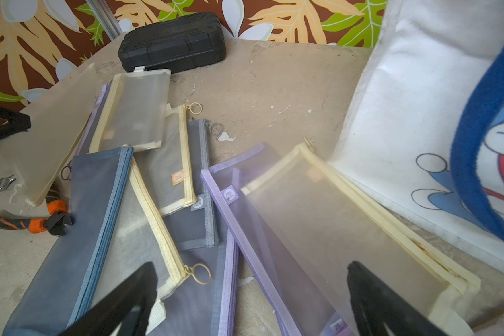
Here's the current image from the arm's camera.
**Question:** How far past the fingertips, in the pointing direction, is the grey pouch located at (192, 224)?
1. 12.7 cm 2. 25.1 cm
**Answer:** 1

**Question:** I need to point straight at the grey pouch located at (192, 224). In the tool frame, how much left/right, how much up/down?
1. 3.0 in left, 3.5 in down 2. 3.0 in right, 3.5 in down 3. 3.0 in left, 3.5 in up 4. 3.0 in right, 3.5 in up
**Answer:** 1

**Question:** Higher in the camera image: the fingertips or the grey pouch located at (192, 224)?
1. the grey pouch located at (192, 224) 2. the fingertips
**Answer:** 1

